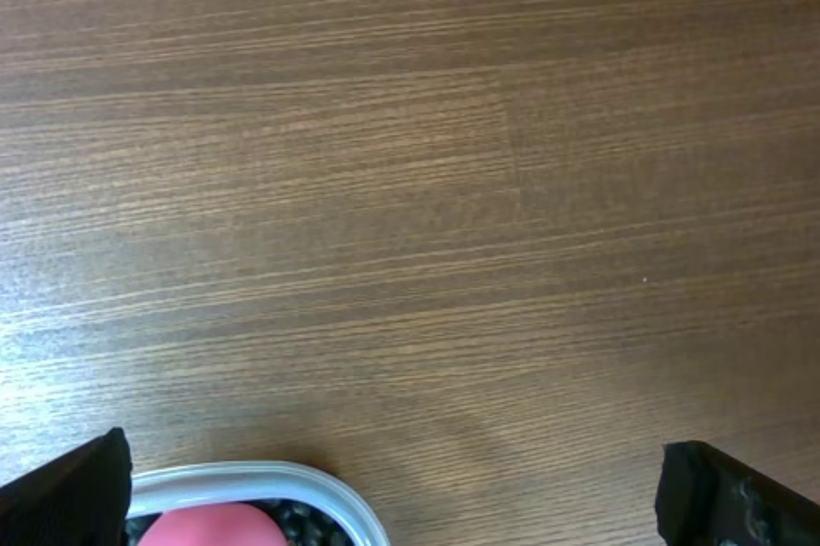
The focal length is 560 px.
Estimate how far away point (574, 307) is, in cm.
27.6
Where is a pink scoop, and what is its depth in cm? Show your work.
Pixel: (219, 538)
Endpoints: (141, 539), (285, 539)
Span in pixels = 285 − 141 = 144 px
Actual span ≈ 5.2 cm
Depth = focal length × actual span ÷ span in pixels = 560 × 5.2 ÷ 144 = 20.2 cm
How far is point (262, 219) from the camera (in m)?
0.275
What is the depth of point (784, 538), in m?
0.068
